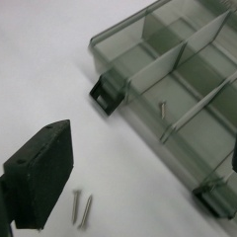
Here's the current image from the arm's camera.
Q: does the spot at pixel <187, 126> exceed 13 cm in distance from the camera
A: yes
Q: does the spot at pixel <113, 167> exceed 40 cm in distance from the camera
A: no
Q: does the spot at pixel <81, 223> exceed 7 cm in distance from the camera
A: yes
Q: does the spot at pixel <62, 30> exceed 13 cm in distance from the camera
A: yes
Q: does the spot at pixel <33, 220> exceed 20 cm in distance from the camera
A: no
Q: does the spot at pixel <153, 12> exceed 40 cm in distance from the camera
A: no
